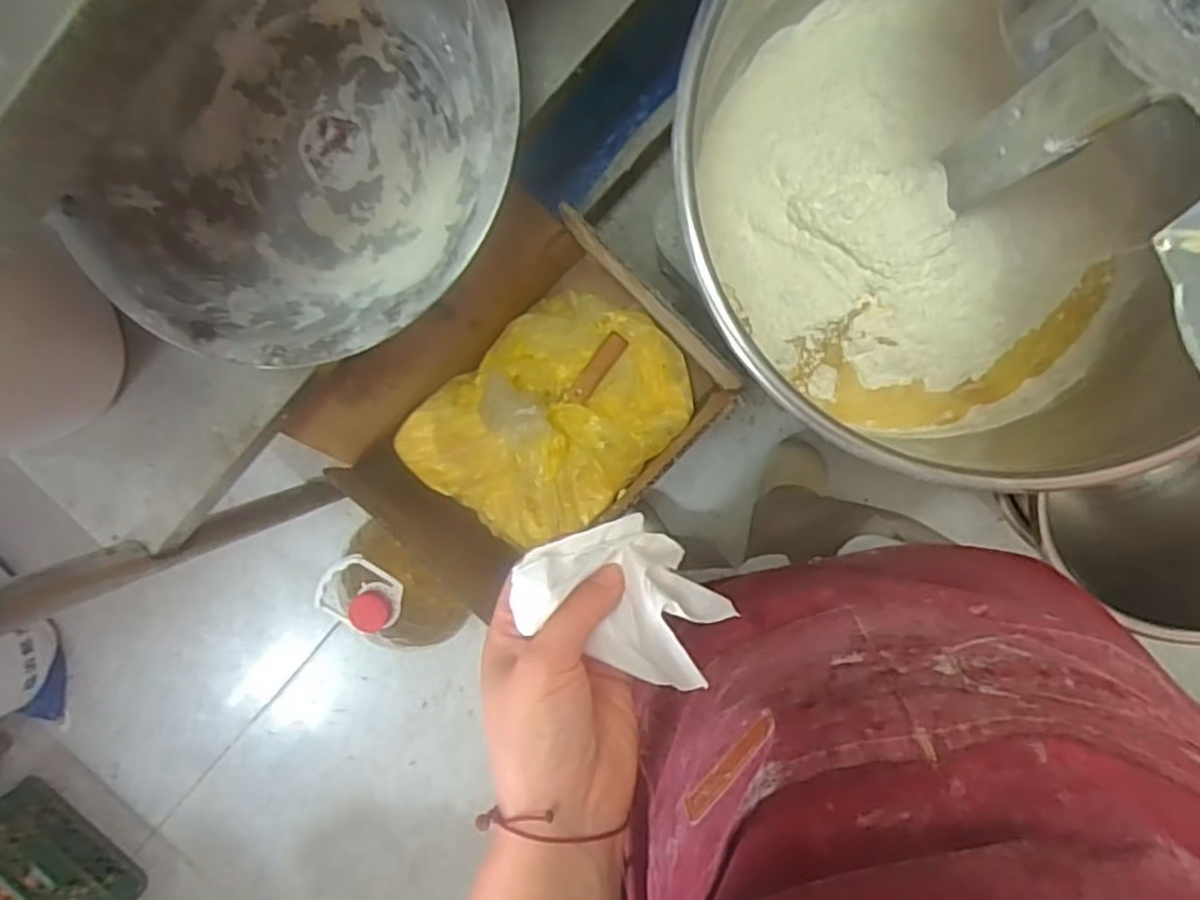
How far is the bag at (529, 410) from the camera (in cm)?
91.8
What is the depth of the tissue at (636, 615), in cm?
30.3
